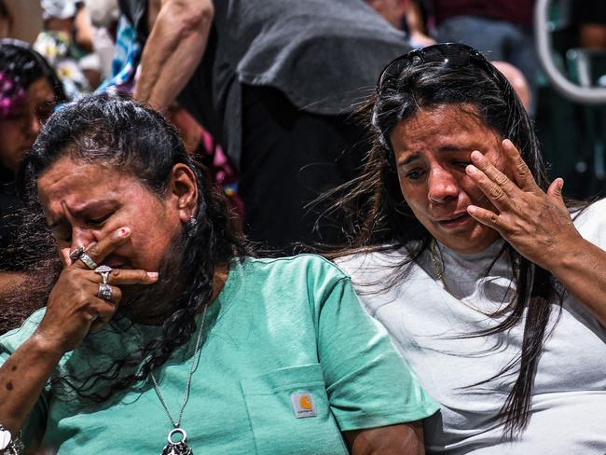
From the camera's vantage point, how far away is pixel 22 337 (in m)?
2.16

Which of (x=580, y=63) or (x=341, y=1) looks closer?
(x=341, y=1)

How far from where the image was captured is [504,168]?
223 cm

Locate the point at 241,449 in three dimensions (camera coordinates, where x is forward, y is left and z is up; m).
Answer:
(2.01, 0.12, -0.44)

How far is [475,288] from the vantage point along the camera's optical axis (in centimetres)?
232

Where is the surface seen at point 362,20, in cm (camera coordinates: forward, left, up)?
(343, -20, 69)

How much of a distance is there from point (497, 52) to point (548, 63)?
0.32 metres

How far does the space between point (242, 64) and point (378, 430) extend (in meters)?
1.64

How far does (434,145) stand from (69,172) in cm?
78

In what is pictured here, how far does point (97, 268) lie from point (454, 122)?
2.71ft

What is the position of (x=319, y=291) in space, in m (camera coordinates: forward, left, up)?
(2.14, -0.03, -0.13)

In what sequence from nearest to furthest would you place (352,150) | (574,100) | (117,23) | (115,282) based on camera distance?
(115,282) < (352,150) < (117,23) < (574,100)

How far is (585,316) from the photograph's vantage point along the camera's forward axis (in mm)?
2184

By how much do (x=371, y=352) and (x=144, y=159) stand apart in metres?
0.62

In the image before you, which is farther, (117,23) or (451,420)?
(117,23)

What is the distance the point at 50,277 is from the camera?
2.33 meters

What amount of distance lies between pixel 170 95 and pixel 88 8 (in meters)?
1.23

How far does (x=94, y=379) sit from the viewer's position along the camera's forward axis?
6.88 feet

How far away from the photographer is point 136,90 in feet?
11.0

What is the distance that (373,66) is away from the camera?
3.33m

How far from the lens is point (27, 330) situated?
2176 millimetres

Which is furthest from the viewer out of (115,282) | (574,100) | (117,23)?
(574,100)
